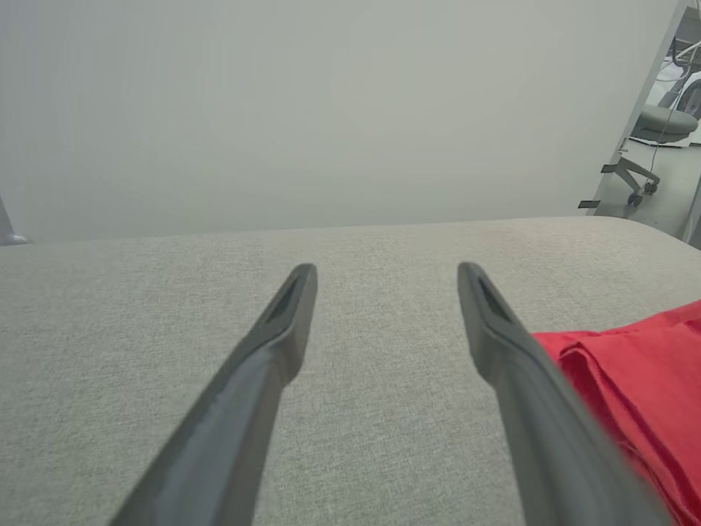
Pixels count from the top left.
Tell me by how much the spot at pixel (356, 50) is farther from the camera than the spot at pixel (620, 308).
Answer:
21.1 cm.
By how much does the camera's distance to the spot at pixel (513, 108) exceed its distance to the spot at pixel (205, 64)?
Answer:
14.1 cm.
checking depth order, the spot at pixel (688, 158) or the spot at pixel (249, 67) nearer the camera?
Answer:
The spot at pixel (249, 67).
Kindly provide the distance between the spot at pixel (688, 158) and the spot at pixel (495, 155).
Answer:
245.9 cm.
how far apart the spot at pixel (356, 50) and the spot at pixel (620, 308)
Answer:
50.3 cm.
